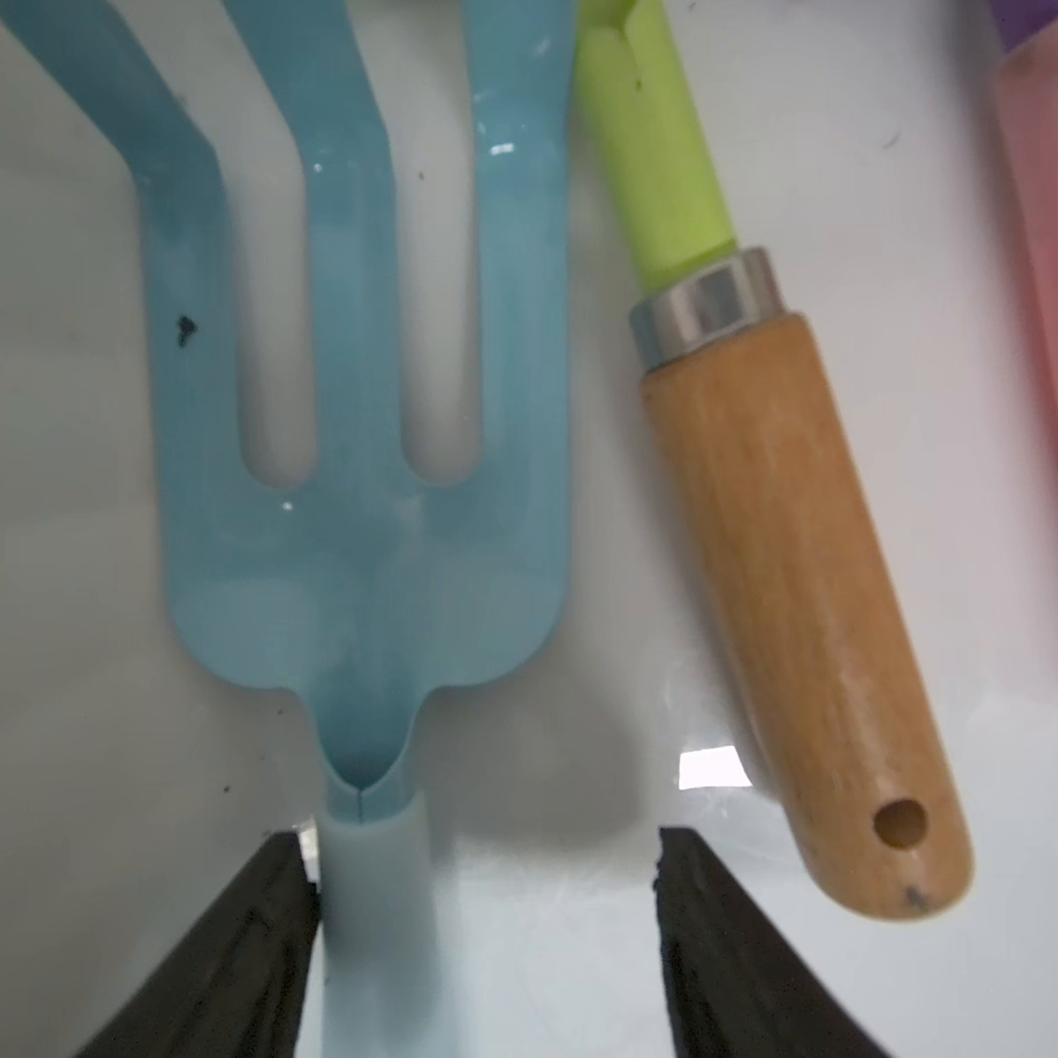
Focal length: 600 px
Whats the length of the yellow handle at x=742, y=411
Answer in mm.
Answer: 79 mm
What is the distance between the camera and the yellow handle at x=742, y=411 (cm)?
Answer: 7.5 cm
